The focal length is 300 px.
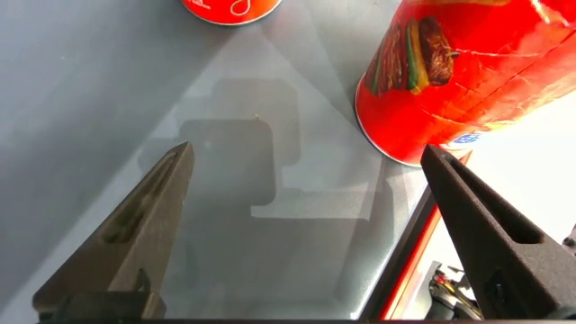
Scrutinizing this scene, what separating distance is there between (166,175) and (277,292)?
7.4 cm

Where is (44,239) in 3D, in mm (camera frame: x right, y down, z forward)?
(-122, 37, 146)

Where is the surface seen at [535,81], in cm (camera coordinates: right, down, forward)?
(7.0, -2.4, 8.4)

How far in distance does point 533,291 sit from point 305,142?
10.8cm

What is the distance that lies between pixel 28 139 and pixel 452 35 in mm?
212

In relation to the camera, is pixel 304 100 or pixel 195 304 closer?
pixel 195 304

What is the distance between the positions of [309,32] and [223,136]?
82mm

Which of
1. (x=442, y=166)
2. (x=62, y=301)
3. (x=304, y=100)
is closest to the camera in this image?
(x=62, y=301)

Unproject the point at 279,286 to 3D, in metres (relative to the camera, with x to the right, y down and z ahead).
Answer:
(-0.004, 0.055, 0.135)

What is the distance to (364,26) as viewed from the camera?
179 mm

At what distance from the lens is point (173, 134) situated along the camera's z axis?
162 mm

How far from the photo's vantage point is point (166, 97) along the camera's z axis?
16.9cm

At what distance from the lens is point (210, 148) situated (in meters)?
0.158

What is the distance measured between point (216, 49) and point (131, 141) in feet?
0.241

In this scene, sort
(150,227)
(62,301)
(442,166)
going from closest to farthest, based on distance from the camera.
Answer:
(62,301) → (150,227) → (442,166)

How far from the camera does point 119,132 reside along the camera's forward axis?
16.3 centimetres

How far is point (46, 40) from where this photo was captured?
187mm

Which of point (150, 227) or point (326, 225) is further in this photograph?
point (326, 225)

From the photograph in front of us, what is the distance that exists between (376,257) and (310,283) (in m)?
0.033

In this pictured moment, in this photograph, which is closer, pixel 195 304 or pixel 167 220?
pixel 167 220

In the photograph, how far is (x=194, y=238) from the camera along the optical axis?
14.4 cm

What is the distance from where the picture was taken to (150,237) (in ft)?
0.280

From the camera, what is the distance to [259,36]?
0.588ft
